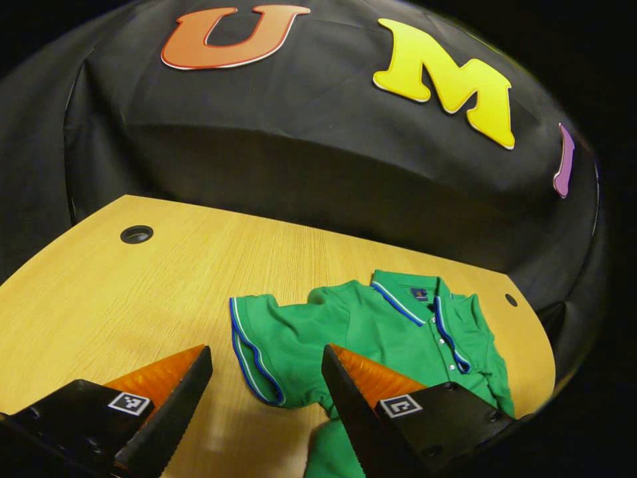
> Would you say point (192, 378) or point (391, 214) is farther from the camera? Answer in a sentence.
I think point (391, 214).
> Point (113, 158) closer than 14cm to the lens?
No
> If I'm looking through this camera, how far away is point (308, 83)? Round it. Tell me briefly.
About 23cm.
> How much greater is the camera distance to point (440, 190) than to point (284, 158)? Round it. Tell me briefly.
6cm.
